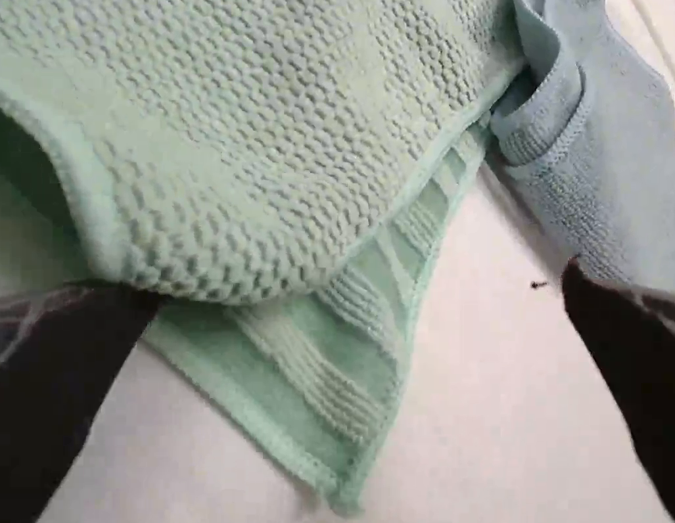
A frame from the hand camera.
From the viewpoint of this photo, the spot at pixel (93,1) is 13.0 cm away.
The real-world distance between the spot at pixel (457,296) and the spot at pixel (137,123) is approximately 10.9 cm.
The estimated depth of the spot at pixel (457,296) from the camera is 19.6 cm.
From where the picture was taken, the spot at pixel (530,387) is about 21.3 cm away.
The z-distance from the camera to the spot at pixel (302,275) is 14.3 cm.
